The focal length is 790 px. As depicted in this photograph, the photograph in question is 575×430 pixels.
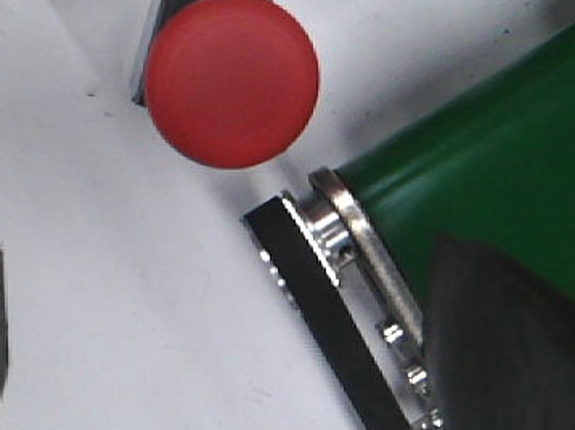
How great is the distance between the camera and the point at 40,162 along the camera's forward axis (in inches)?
9.21

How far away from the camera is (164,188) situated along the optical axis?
0.246 metres

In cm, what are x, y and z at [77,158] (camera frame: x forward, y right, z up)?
(23.6, -6.4, 1.7)

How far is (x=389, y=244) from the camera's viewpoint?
190 millimetres

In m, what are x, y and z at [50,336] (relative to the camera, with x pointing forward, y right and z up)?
(0.251, -0.075, -0.038)

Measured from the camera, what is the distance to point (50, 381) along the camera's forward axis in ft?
0.839

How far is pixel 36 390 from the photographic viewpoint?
0.838 ft

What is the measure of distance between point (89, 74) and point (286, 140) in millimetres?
86

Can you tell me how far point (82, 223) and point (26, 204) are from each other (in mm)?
18

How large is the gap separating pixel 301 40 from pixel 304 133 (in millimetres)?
87

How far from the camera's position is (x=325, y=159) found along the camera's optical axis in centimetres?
25.7

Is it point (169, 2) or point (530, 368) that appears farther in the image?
point (169, 2)

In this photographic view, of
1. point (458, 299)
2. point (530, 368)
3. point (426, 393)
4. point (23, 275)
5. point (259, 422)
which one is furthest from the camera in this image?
point (259, 422)

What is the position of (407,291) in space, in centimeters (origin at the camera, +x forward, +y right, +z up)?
(19.4, 2.8, -1.8)

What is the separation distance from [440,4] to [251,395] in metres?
0.144

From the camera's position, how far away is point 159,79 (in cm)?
16.2

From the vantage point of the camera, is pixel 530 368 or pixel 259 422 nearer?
pixel 530 368

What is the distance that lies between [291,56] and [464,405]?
8.1 centimetres

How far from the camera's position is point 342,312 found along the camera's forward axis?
0.191 m

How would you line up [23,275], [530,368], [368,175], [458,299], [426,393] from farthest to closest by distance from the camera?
[23,275], [426,393], [368,175], [458,299], [530,368]

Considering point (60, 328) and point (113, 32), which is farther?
point (60, 328)

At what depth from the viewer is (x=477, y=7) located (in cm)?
25.4
